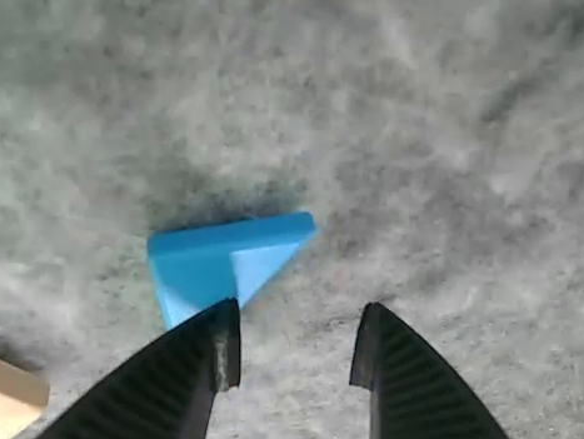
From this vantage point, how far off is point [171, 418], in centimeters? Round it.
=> 9
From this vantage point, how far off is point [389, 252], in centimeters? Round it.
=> 14
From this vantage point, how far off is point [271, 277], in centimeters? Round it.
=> 14
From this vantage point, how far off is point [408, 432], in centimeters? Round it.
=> 9
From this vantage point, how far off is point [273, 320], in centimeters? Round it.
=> 15
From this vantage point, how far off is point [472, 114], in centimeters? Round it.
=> 12
